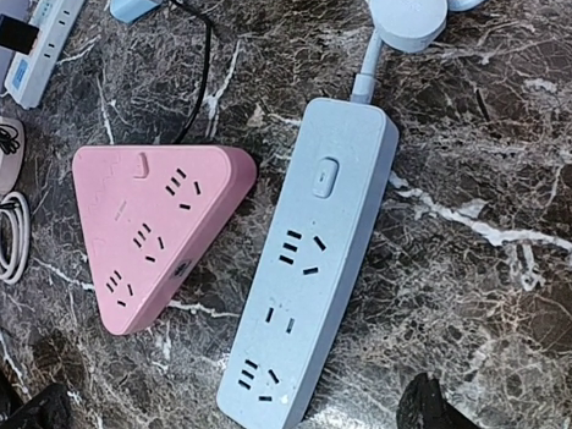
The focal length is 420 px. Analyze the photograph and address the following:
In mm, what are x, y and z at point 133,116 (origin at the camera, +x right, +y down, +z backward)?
(-123, -79, -317)

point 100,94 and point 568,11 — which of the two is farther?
point 100,94

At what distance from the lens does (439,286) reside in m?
0.187

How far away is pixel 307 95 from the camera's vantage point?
23.5 cm

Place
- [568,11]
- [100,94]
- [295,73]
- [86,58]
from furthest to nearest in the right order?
[86,58]
[100,94]
[295,73]
[568,11]

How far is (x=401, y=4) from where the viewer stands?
170 millimetres

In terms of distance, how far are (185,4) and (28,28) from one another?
0.232 metres

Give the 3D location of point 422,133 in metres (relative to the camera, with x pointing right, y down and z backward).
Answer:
(0.068, -0.039, -0.198)

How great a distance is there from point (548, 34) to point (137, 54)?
307 mm

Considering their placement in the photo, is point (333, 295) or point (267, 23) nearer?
point (333, 295)

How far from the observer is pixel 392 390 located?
192 millimetres

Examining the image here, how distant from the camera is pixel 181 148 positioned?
0.232 m

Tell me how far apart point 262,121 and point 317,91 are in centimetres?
4.0

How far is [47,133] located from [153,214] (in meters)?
0.258

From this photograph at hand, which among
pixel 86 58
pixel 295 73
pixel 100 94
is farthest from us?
pixel 86 58

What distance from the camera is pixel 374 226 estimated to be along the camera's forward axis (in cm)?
20.7

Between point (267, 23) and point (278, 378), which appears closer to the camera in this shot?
point (278, 378)

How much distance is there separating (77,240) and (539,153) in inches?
14.00

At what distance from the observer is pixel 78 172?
269mm

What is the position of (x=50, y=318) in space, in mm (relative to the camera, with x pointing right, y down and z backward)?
(-232, 107, -363)

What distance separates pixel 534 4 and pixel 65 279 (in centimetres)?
41.5

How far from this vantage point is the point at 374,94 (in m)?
0.213

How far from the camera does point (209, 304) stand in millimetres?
257
